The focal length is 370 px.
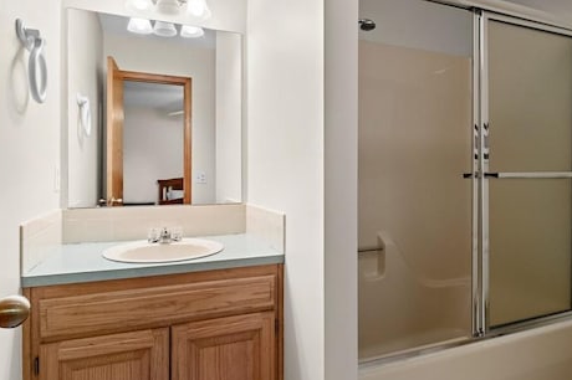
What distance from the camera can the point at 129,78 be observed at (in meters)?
1.93

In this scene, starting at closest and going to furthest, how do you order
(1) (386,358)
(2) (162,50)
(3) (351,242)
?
(3) (351,242) < (1) (386,358) < (2) (162,50)

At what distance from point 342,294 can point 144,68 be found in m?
1.53

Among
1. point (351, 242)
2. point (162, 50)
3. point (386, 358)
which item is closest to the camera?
point (351, 242)

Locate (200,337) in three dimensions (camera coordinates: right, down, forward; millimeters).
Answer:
(-328, 566, 1443)

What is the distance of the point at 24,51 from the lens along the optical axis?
1.21 metres

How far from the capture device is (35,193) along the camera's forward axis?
4.48 ft

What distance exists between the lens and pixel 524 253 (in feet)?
6.98

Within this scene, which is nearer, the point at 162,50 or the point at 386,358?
the point at 386,358

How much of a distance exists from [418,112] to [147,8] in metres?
1.55

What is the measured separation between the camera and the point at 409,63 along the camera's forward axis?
212cm

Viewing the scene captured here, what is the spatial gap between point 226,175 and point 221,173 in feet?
0.10

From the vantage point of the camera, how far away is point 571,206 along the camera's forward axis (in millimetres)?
2121

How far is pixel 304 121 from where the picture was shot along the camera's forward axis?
53.3 inches

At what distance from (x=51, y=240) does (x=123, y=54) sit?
0.98 m

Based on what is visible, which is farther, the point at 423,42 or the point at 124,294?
the point at 423,42

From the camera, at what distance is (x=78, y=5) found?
1804mm

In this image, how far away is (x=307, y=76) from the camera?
4.34 feet

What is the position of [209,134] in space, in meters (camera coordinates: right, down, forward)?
(-0.43, -0.31, 2.07)

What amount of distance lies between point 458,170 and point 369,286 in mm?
806

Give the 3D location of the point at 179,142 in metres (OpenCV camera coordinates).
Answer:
(-0.58, -0.26, 2.03)

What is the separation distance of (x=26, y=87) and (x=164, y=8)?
2.98 ft

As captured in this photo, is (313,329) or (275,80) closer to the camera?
(313,329)
